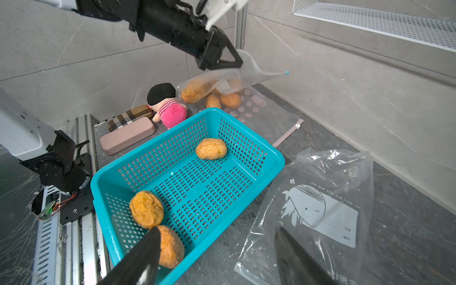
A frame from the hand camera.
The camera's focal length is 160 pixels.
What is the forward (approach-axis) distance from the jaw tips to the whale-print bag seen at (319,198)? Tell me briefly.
Approx. 7.6 inches.

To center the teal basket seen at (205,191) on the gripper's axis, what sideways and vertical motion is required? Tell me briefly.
Move 1.6 inches left and 8.1 inches down.

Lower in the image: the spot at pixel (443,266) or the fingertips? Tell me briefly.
In the image, the spot at pixel (443,266) appears lower than the fingertips.

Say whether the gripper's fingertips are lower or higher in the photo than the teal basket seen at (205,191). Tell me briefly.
The gripper's fingertips are lower in the photo.

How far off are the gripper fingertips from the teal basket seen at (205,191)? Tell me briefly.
roughly 13.1 inches

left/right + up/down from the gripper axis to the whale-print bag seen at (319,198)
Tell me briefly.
Shift 8.2 inches right and 6.4 inches down.

